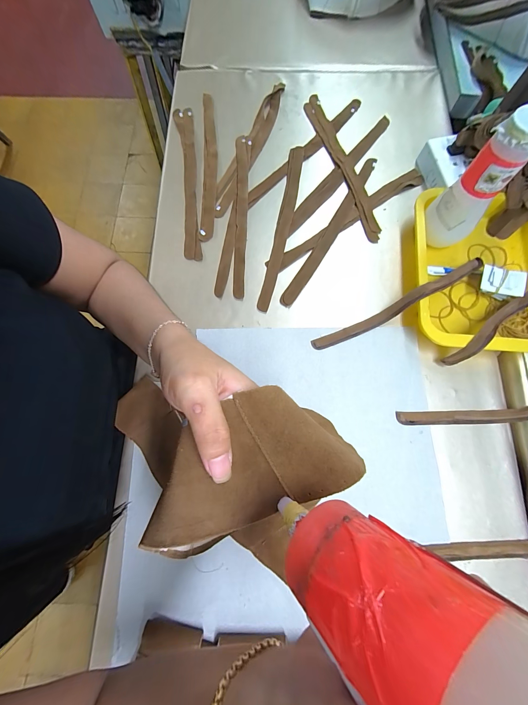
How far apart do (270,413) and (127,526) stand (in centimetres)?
30.2

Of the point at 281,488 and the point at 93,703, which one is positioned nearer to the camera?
the point at 281,488

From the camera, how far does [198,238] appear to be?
430mm

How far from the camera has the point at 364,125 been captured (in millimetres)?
482

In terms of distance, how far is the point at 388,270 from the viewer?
0.423 meters

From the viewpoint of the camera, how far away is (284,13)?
62.2cm

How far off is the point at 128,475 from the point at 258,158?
0.547m

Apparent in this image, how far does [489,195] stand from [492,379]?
245 millimetres

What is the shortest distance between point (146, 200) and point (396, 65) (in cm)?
115.3

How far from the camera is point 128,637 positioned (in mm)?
295

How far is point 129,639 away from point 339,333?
44.8cm

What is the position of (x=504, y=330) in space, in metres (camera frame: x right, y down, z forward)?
(0.349, -0.032, 0.381)

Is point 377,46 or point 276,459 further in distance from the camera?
point 377,46

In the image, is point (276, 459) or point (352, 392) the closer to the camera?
point (276, 459)

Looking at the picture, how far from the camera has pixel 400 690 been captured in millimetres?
65

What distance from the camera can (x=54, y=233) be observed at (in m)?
0.234

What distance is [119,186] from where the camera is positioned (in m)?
1.327

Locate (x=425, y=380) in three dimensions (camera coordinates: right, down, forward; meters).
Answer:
(0.233, 0.040, 0.379)

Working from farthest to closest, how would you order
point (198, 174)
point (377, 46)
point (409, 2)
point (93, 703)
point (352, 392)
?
1. point (409, 2)
2. point (377, 46)
3. point (198, 174)
4. point (352, 392)
5. point (93, 703)

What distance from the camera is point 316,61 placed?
1.751ft

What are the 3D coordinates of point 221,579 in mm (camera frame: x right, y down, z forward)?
(-51, 273, 316)

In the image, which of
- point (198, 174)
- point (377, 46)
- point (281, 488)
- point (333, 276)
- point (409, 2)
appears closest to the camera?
point (281, 488)

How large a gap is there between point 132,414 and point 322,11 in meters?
0.893
